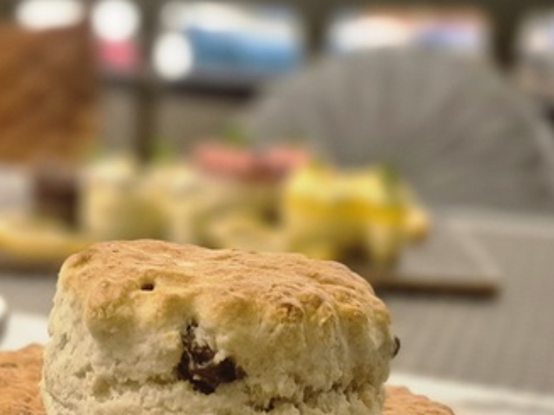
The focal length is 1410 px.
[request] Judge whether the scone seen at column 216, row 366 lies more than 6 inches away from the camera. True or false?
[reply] true
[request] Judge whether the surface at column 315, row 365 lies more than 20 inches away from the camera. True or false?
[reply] false
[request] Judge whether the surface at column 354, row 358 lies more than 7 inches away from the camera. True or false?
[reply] true
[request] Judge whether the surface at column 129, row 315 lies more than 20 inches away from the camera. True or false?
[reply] false
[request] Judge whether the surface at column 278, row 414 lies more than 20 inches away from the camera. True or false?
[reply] false
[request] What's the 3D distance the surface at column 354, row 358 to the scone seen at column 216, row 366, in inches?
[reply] 1.2 inches
